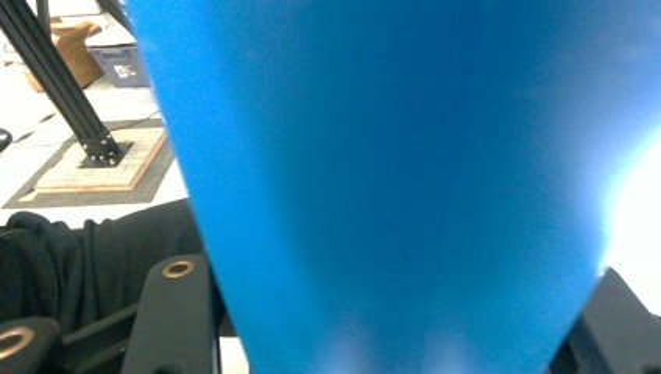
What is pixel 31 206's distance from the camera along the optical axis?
4.293ft

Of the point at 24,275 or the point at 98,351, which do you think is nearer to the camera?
the point at 98,351

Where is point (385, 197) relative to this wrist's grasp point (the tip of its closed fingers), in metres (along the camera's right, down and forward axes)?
(-0.002, -0.005, -0.070)

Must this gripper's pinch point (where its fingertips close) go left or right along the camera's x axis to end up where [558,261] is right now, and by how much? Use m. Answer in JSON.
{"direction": "right", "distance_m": 0.025}

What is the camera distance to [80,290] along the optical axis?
334 millimetres

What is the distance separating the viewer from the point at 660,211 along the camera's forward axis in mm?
245

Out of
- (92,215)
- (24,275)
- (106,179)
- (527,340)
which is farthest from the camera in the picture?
(106,179)

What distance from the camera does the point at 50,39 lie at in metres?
1.22

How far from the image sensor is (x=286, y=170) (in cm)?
4.1

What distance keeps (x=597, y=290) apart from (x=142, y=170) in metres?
1.60

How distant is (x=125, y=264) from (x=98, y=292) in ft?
0.11

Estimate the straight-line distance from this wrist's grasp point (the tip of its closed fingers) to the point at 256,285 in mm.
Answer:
60

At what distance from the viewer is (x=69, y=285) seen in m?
0.33

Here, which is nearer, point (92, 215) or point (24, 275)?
point (24, 275)

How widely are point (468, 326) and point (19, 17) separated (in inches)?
63.66

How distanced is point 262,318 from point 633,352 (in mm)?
64

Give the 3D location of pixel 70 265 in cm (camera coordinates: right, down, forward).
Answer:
(-26.5, 8.1, 34.3)

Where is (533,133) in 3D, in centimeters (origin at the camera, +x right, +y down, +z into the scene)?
(2.3, -0.6, 3.9)

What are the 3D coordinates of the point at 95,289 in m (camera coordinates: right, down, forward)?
(-0.236, 0.104, 0.339)

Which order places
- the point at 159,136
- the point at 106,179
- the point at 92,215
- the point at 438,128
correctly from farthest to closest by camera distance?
the point at 159,136 > the point at 106,179 > the point at 92,215 > the point at 438,128

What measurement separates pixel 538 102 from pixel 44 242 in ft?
1.50

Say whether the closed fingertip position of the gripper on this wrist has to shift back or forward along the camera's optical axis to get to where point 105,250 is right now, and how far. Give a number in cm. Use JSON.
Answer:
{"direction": "forward", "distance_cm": 24.9}

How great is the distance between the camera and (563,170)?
41 mm

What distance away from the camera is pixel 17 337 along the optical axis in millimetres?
64

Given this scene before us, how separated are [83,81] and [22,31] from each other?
107.0cm

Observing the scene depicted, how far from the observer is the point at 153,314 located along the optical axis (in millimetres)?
68

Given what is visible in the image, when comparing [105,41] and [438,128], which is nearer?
[438,128]
